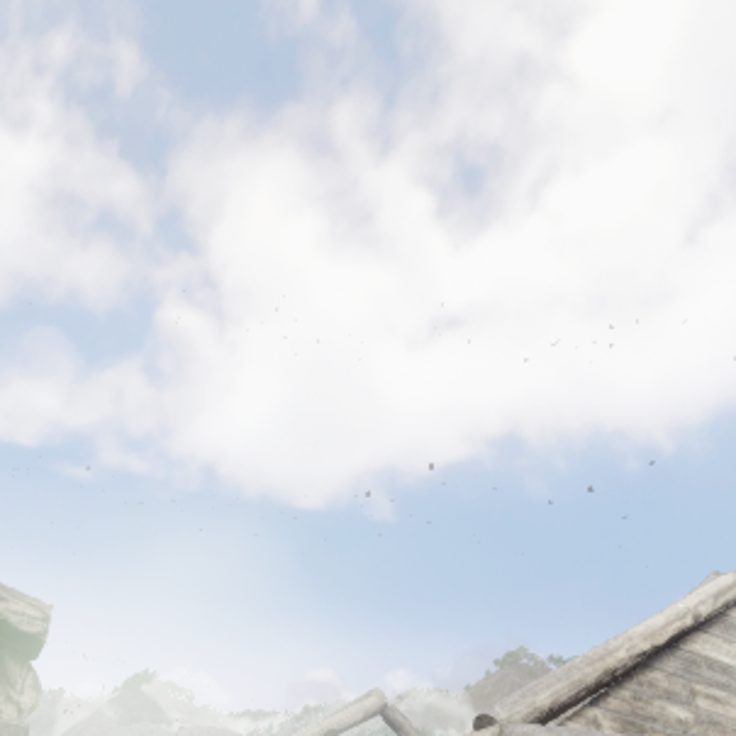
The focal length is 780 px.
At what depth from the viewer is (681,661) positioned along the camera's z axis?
9903 millimetres

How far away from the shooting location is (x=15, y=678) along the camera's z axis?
517 cm

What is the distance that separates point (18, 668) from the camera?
205 inches

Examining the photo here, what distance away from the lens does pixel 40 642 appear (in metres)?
5.27

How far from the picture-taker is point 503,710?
8.03 meters

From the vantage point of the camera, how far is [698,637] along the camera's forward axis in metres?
10.3

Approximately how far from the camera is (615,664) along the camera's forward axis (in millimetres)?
9121

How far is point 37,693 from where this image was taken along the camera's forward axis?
5.20 metres

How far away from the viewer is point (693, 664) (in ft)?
32.8
